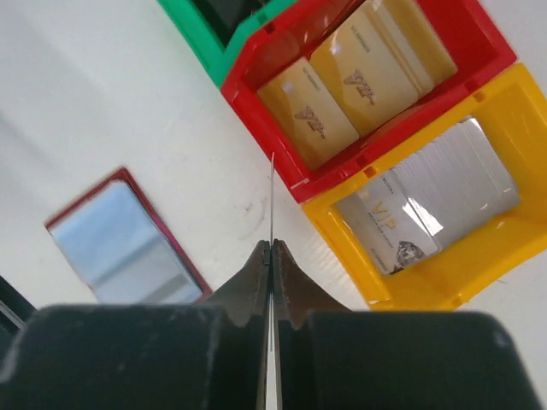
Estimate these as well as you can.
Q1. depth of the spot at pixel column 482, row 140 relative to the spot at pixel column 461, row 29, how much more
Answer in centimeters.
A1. 4.3 cm.

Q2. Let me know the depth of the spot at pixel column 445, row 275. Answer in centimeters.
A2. 26.3 cm.

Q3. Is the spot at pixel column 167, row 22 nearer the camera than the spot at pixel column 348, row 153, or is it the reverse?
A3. The spot at pixel column 348, row 153.

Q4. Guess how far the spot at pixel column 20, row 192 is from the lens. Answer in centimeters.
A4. 33.9 cm.

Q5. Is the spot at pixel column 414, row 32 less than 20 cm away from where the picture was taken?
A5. No.

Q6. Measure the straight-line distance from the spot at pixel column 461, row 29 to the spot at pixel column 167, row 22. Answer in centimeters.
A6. 25.3 cm.

